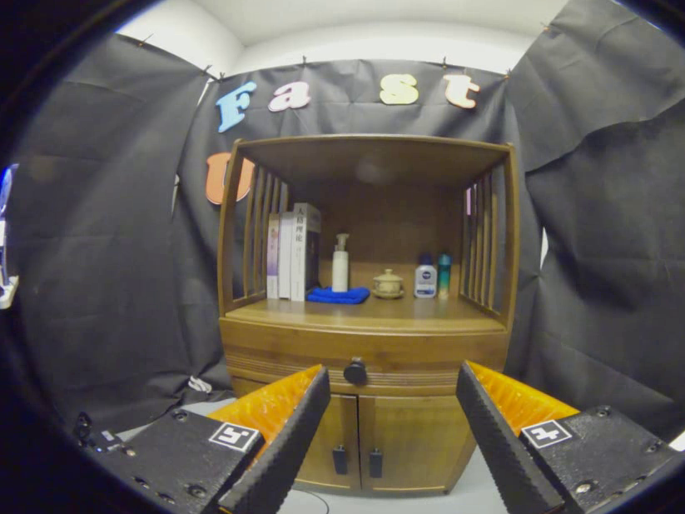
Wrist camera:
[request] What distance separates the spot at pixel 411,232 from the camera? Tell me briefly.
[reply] Somewhere near 30.0 inches.
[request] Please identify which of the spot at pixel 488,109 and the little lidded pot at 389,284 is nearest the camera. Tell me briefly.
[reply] the little lidded pot at 389,284
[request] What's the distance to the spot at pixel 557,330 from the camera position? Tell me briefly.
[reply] The depth is 27.6 inches.
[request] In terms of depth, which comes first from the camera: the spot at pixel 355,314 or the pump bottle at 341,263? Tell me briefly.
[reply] The spot at pixel 355,314 is in front.
